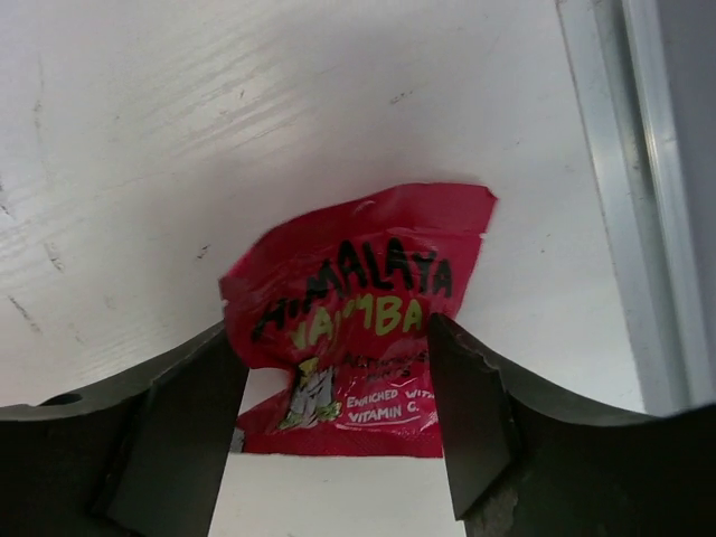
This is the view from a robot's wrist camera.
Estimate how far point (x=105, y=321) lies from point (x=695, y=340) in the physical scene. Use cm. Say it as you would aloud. Twenty-three centimetres
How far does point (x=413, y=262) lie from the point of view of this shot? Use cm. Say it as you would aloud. Thirteen centimetres
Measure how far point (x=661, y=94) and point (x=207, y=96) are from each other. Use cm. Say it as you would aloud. Fourteen centimetres
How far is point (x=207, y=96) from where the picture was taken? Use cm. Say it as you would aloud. Twelve centimetres
